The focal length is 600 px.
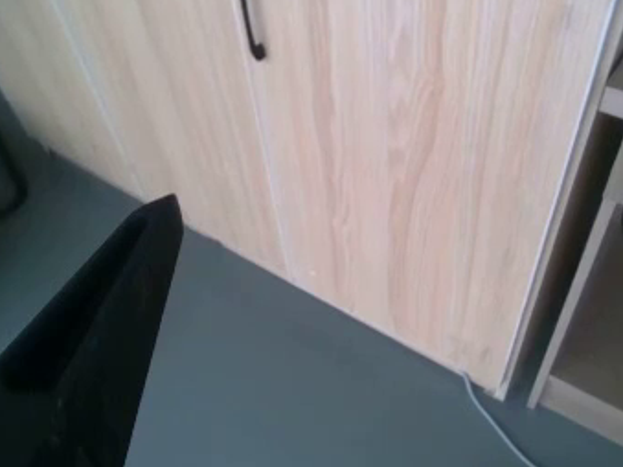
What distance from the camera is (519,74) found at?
564 mm

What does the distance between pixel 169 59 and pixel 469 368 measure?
66.7 cm

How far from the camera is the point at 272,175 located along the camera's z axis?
2.992ft

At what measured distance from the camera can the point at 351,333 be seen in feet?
3.65

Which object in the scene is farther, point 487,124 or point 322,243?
point 322,243

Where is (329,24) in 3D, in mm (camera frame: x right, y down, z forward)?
(22, -227, 654)

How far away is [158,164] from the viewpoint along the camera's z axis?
1105mm

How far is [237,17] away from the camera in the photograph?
2.394 feet

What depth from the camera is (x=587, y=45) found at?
1.668 feet

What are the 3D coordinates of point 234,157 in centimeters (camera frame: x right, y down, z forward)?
(-11.7, -11.7, 94.2)

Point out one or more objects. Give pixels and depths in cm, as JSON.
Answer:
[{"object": "cupboard doors", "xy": [419, 79], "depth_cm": 63.6}, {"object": "grey floor", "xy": [305, 429], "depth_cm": 101.6}]

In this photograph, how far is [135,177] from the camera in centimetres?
120.7

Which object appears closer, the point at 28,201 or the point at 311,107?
the point at 311,107

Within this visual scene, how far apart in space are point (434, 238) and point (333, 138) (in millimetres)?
189

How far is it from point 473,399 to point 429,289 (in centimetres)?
27.0

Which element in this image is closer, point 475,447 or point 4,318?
point 475,447

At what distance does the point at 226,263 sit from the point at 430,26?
2.497ft

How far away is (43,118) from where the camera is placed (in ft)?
4.18
